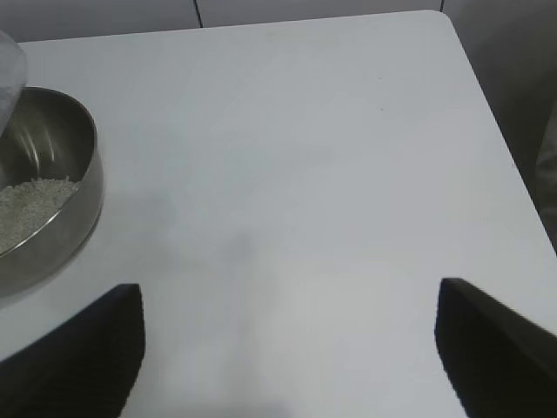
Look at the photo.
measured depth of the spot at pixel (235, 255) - 37.3 cm.
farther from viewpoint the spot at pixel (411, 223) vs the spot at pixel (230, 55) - The spot at pixel (230, 55).
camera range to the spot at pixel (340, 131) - 46.8 cm.
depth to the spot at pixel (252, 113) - 49.3 cm.
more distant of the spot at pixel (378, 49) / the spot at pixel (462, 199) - The spot at pixel (378, 49).
